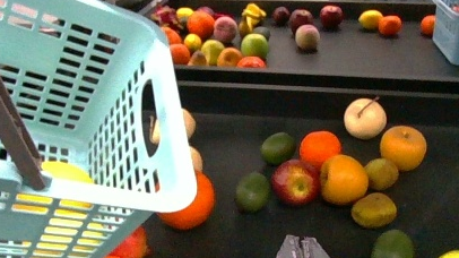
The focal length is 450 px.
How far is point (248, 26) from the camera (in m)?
1.736
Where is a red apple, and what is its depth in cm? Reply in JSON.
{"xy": [296, 178], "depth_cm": 77.8}
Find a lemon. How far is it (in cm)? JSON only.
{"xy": [369, 19], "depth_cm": 193.6}
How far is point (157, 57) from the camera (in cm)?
50.8
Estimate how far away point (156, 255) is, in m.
0.686
